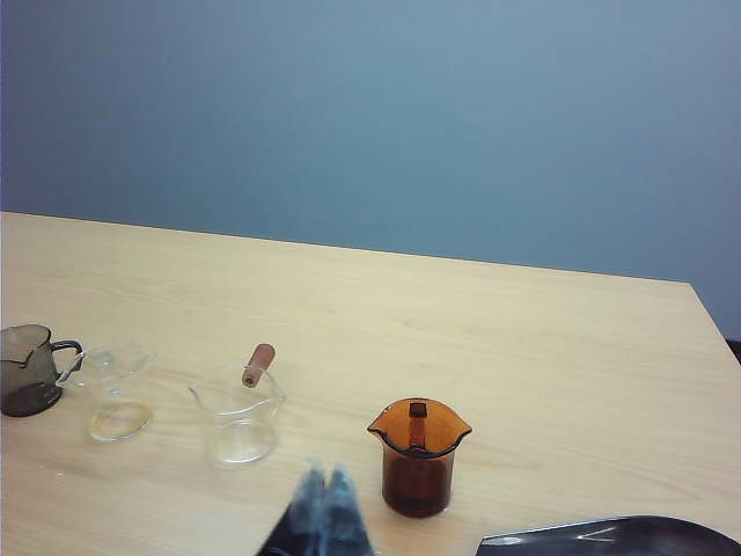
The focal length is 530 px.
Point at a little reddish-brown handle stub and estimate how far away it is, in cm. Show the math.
Location: (263, 353)
Endpoints: (246, 385), (269, 344)
Size in the image = √((269 - 246)² + (385 - 344)²) = 47 px
Actual size ≈ 4.3 cm
Distance from the camera = focal length · actual size / size in the image = 530 · 4.3 / 47 = 48.5 cm
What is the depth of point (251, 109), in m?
0.894
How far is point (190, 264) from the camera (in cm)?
73.9
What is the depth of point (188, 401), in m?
0.482
